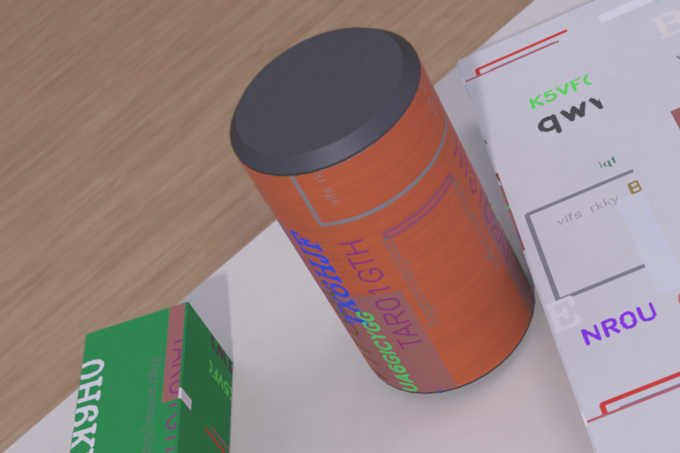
distance camera to the can at pixel column 384, row 207: 18 inches
deeper object, the surface at column 433, row 110 vs the surface at column 56, row 61: the surface at column 56, row 61
the surface at column 570, row 328 depth value: 19 inches
less depth (the surface at column 145, row 163 vs the surface at column 537, row 109): the surface at column 537, row 109
